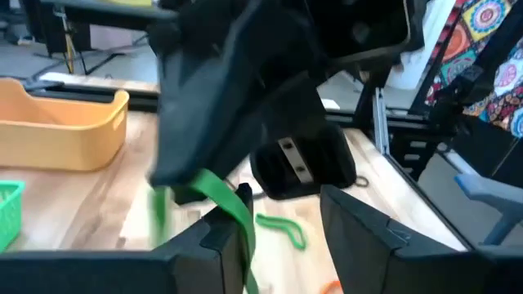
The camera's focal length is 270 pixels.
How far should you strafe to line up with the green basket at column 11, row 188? For the green basket at column 11, row 188: 0.262m to the left.
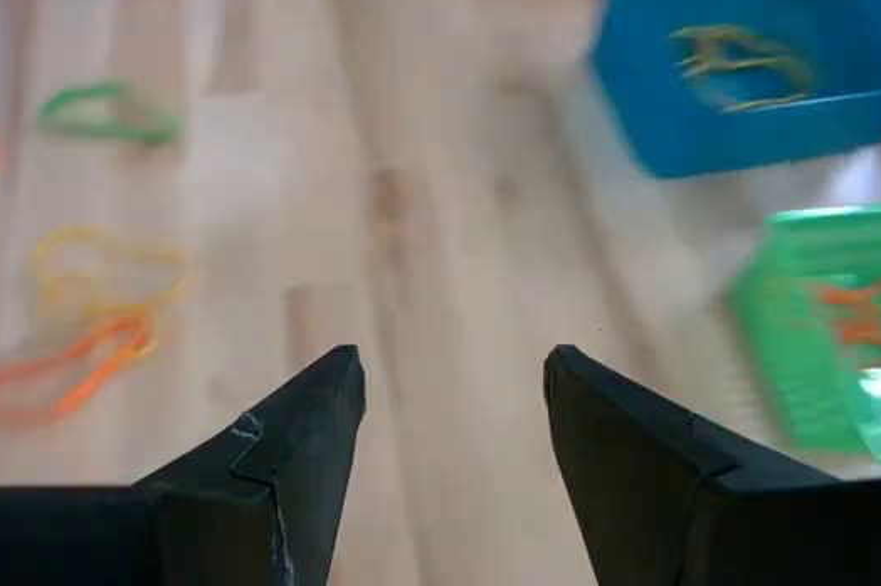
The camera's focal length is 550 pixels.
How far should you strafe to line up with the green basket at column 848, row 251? For the green basket at column 848, row 251: 0.214m to the right.
